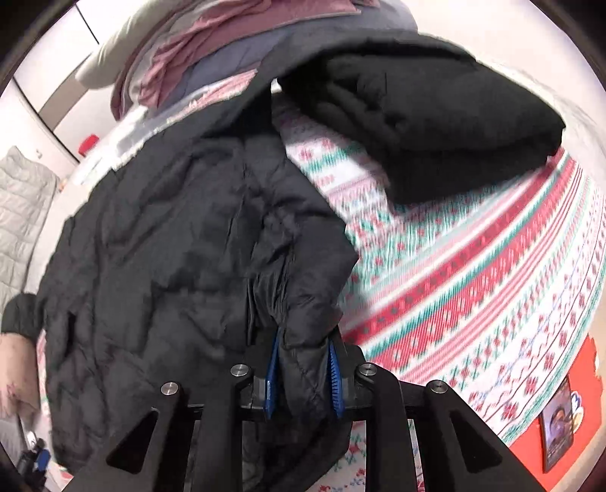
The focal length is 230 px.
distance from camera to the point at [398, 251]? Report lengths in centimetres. I'd say 16.6 centimetres.
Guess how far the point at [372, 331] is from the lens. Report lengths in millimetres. Close to 148 millimetres.
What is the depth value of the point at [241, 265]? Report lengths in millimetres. I'd estimate 157 millimetres.
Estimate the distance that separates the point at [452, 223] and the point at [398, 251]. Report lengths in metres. 0.056 metres or so.
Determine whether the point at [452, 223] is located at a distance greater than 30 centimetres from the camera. no
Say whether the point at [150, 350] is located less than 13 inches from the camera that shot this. yes
